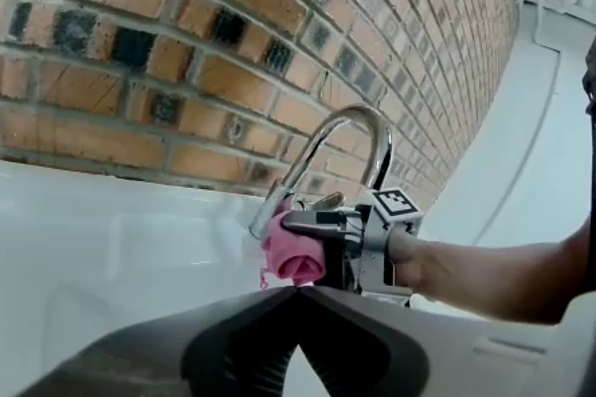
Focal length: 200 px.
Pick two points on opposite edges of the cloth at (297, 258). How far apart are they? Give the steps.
Physical size: about 9.2 cm
Endpoints: (268, 232), (319, 278)
Size in pixels = sqrt((319 - 268)^2 + (278 - 232)^2) = 69 px
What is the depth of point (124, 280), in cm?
18.0
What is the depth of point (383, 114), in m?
0.450
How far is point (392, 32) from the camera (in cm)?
33.0
